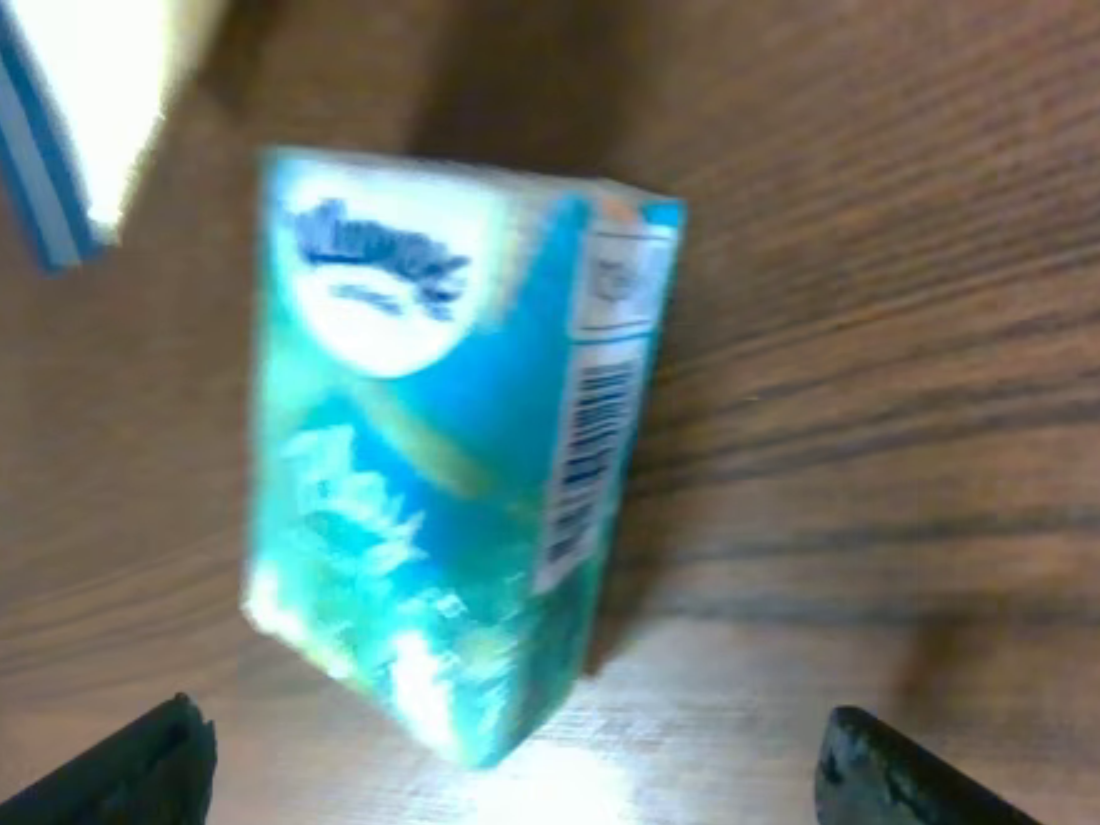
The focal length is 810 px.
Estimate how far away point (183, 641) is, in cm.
20.0
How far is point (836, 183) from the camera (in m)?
0.093
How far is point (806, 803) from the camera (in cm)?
11.0
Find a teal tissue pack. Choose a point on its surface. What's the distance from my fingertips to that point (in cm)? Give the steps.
Where the fingertips would meet: at (508, 746), depth ~ 9.5 cm
Teal tissue pack: at (463, 283), depth ~ 9.2 cm
Forward = object depth - fingertip depth = 9.2 - 9.5 = -0.3 cm
Right of the fingertips ~ -0.5 cm
Down from the fingertips ~ -5.3 cm
Total distance = sqrt(forward**2 + right**2 + down**2) = sqrt((-0.3)**2 + (-0.5)**2 + (-5.3)**2) = 5.3 cm
